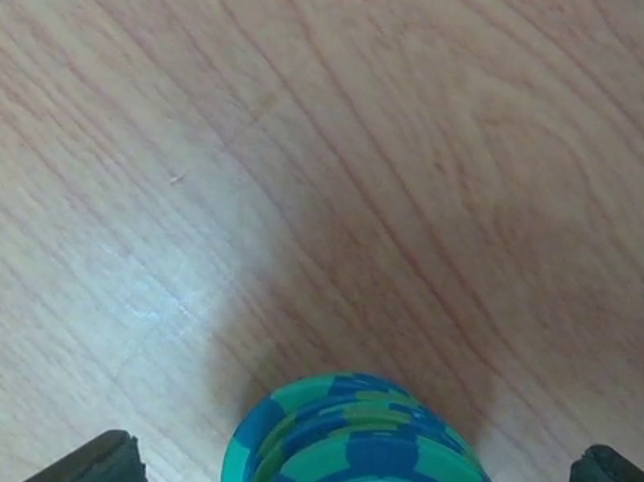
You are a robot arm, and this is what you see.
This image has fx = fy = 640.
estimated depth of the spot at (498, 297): 4.3 in.
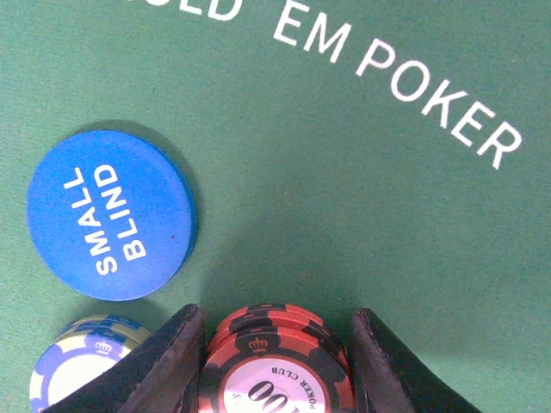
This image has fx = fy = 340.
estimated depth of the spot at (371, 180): 3.5 in.
